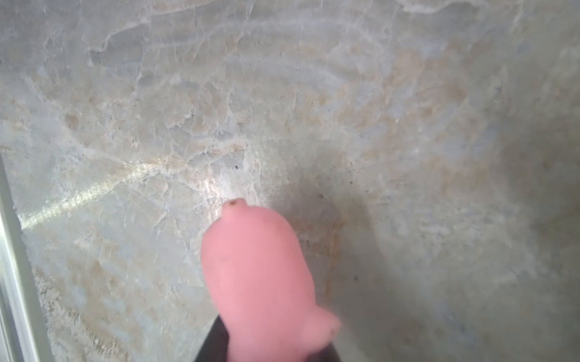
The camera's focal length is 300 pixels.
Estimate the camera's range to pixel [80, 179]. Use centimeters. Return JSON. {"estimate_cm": 14.2}
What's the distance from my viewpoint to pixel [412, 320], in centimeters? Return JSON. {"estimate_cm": 11.8}
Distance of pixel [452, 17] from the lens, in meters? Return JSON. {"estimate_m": 0.109}
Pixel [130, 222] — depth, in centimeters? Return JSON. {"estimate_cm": 13.8}
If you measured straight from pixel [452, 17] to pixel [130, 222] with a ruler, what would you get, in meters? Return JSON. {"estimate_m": 0.155}
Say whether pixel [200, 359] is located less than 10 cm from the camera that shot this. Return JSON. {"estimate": true}
